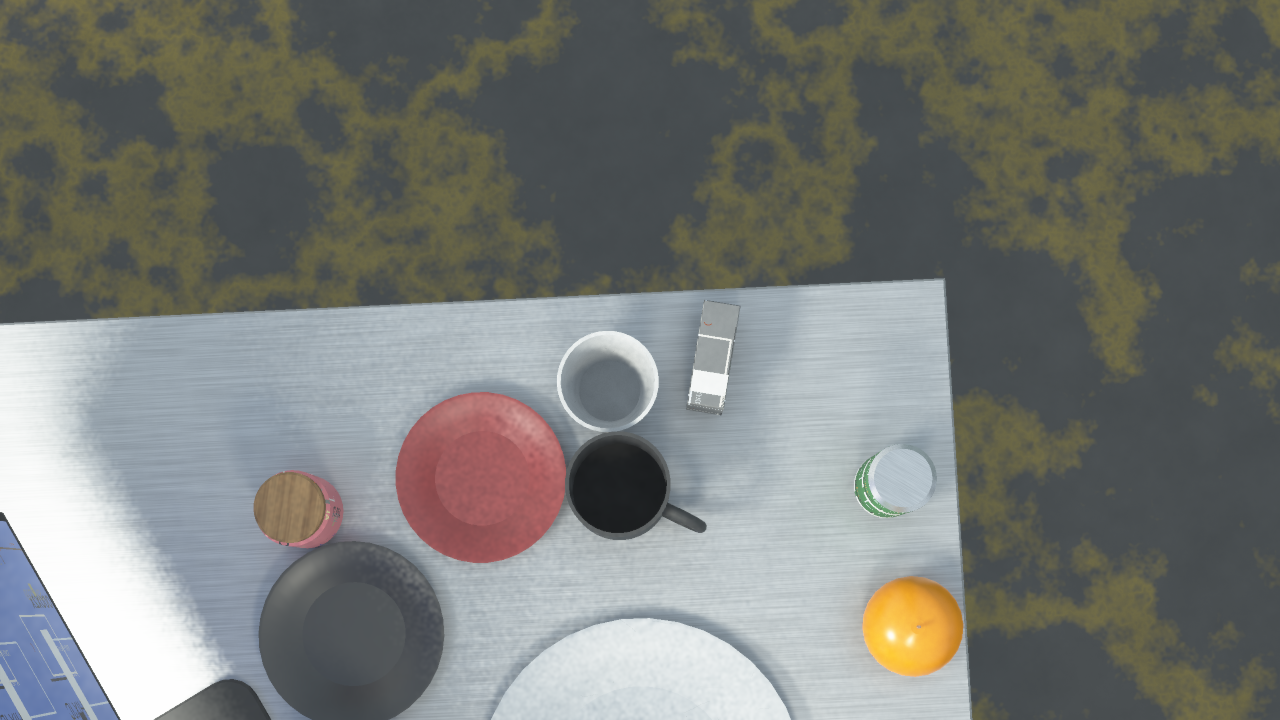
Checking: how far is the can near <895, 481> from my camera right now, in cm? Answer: 177
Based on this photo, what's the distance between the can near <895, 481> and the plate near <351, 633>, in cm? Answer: 47
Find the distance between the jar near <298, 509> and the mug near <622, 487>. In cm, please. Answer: 27
